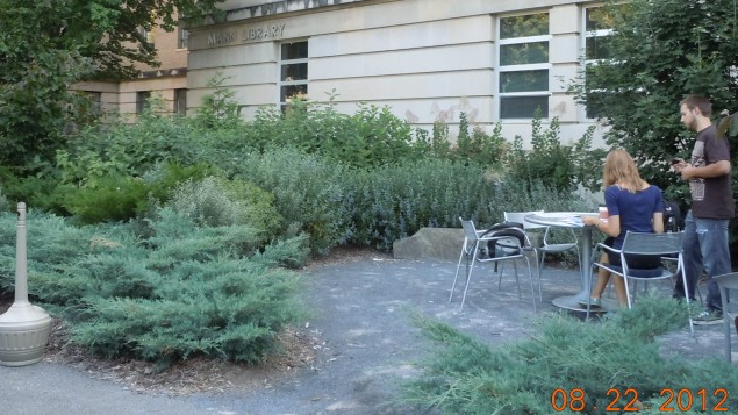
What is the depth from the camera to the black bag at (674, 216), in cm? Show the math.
Edge pixels: (672, 200), (674, 232)
Physical size parallel to the image plane: about 32.0 cm
Apparent size = sqrt((674 - 672)^2 + (232 - 200)^2) = 32 px
Focal length: about 790 px
Depth = focal length * physical size / apparent size = 790 * 32.0 / 32 = 790.0 cm
